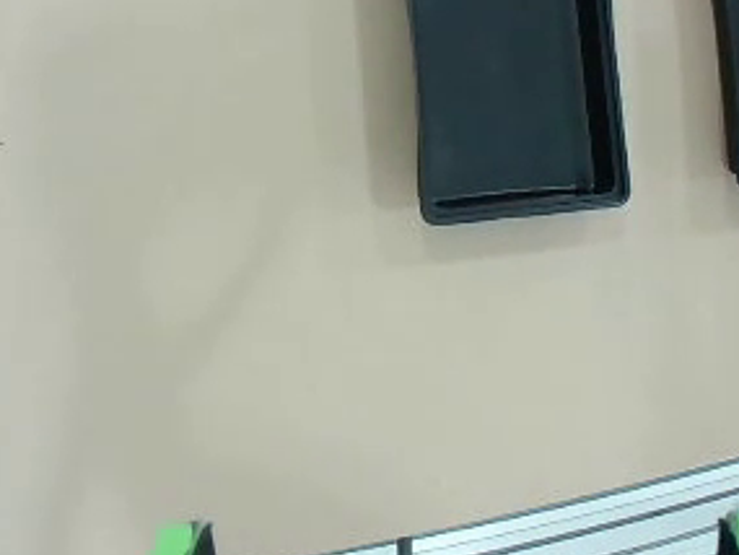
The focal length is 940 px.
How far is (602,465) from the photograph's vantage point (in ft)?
2.022

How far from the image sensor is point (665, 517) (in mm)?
783

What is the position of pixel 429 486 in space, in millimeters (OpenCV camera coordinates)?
(37, 135, 591)

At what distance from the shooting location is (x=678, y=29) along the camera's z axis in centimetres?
60.9

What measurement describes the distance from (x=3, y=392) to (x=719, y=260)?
1.586 ft

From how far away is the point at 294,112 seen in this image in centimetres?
55.7

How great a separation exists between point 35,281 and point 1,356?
0.163 feet

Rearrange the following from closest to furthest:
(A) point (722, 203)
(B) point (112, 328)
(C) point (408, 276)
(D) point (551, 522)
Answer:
(B) point (112, 328)
(C) point (408, 276)
(A) point (722, 203)
(D) point (551, 522)

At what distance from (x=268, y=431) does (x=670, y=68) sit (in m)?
0.362

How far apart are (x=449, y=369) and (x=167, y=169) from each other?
0.705ft

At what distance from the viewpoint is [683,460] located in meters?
0.630

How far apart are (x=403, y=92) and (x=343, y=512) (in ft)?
0.874

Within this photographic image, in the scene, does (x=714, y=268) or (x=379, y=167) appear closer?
(x=379, y=167)

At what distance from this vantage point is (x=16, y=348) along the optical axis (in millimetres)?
531

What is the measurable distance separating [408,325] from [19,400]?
244 millimetres

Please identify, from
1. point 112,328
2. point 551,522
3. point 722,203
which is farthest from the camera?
point 551,522

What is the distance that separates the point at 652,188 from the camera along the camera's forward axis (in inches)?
24.07

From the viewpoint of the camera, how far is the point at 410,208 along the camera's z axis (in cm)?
57.7

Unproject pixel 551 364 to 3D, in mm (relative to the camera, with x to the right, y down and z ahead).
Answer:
(118, 57, 603)

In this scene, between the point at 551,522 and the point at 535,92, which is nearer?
the point at 535,92

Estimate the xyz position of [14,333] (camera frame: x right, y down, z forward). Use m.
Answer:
(-0.212, 0.034, 0.530)

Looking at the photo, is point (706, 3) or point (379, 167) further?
point (706, 3)

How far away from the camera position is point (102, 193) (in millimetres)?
536
